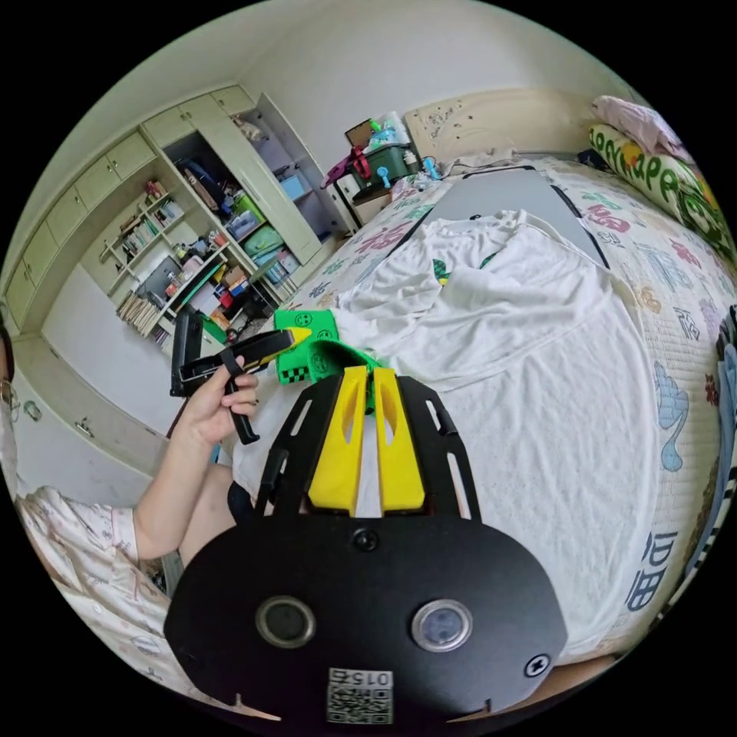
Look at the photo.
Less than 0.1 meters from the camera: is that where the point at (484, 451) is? no
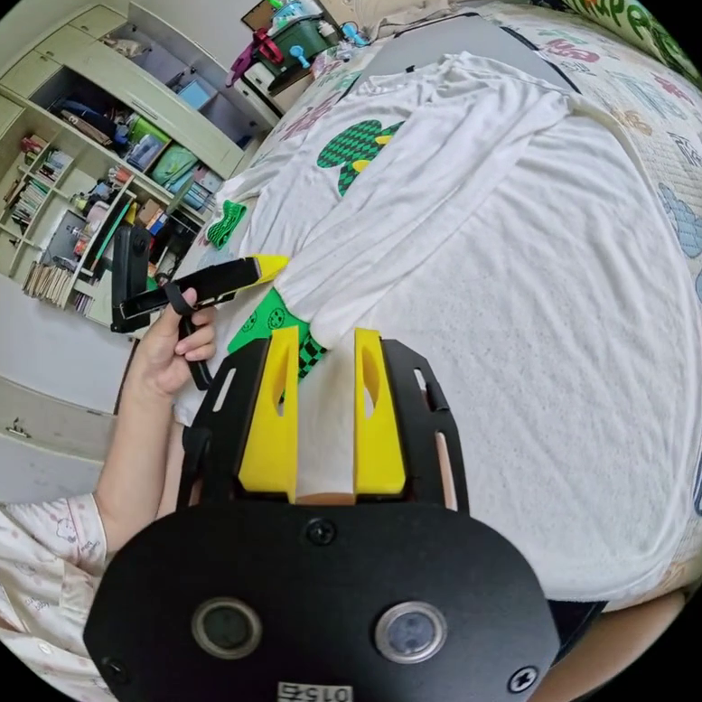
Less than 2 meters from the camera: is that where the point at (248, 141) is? no
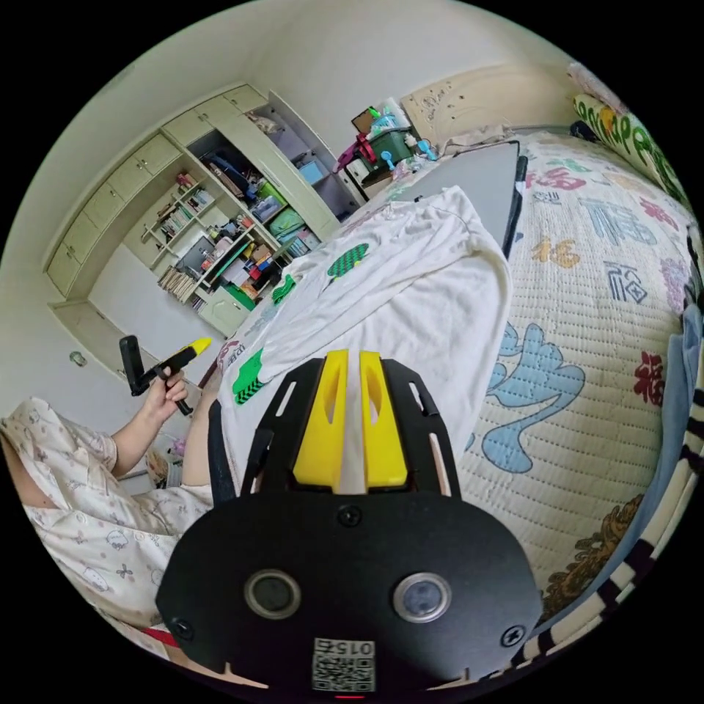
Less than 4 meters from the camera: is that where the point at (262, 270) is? yes
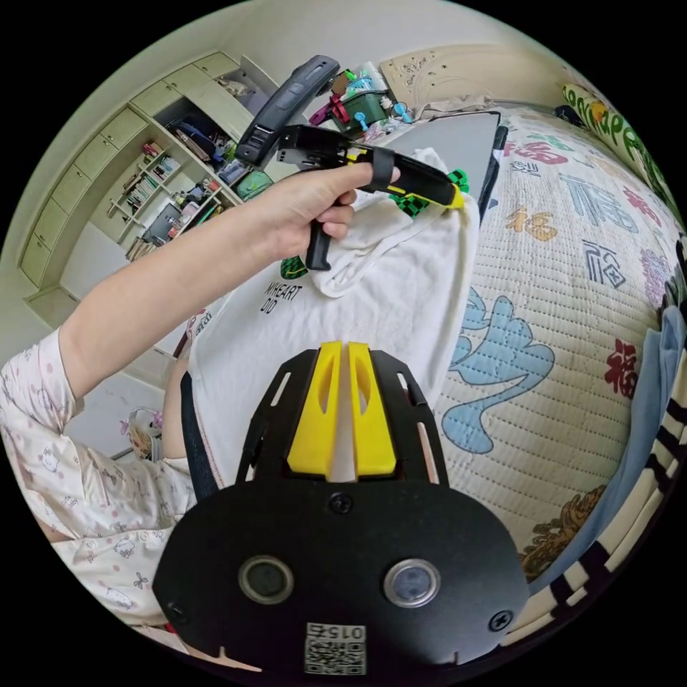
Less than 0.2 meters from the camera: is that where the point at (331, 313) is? no
